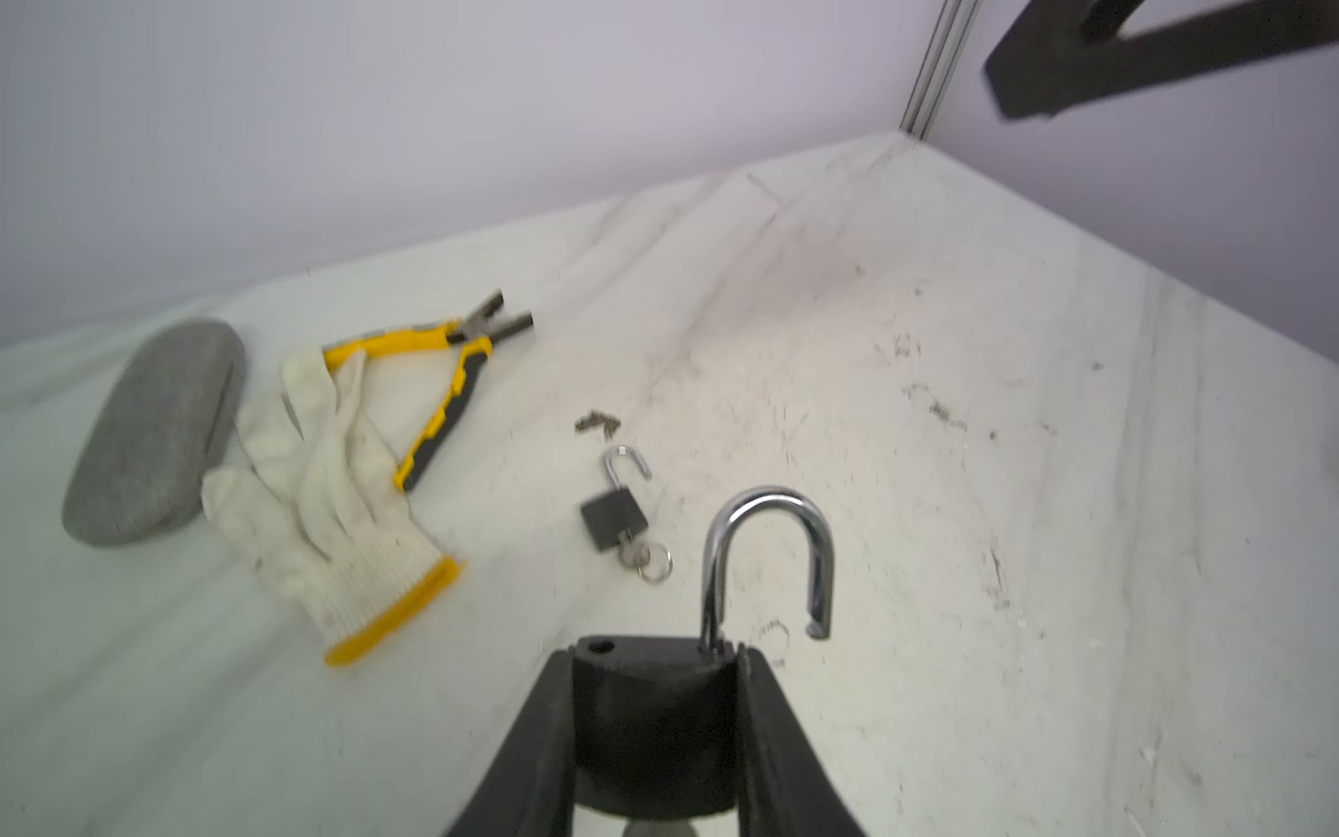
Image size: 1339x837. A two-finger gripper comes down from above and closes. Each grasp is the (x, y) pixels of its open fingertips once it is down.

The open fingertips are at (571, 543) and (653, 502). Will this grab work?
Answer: Yes

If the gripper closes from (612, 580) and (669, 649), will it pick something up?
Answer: No

